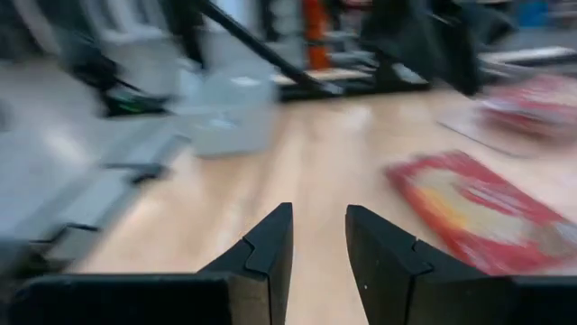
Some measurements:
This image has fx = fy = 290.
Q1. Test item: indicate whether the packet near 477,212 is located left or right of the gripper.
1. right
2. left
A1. 1.

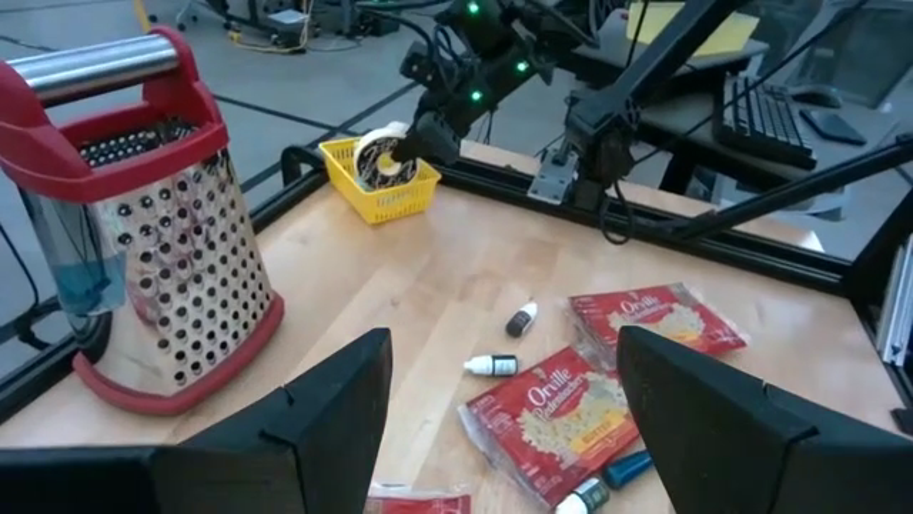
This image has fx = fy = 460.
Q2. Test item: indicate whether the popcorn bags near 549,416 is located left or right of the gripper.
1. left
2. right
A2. 2.

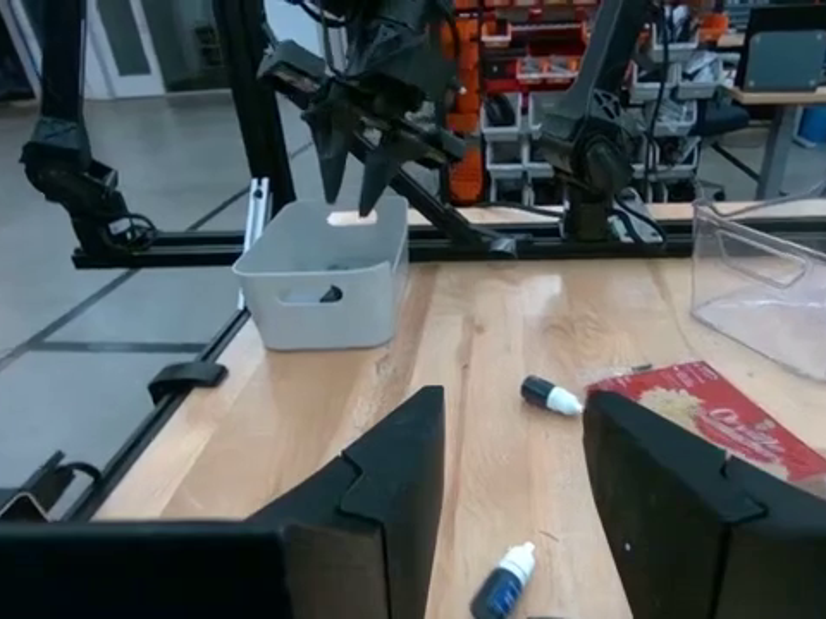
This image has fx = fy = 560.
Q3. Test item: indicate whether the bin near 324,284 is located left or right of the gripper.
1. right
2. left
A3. 2.

